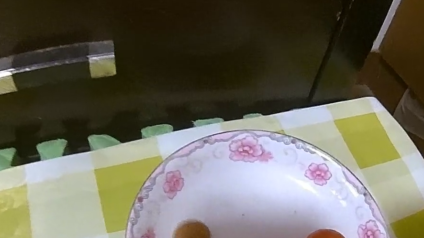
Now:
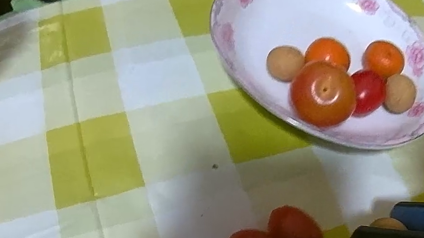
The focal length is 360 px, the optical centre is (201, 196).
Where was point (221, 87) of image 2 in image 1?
out of view
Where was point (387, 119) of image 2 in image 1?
out of view
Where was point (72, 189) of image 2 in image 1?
out of view
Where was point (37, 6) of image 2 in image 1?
out of view
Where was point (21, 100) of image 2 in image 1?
out of view
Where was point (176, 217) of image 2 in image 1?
out of view
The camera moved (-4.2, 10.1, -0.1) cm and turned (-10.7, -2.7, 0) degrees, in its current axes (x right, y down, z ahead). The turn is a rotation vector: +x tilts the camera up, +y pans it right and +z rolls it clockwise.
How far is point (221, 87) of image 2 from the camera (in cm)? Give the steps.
In image 1: out of view, so can't triangulate
Estimated depth ≈ 24.0 cm
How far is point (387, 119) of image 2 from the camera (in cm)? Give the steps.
In image 1: out of view, so can't triangulate
Estimated depth ≈ 22.8 cm
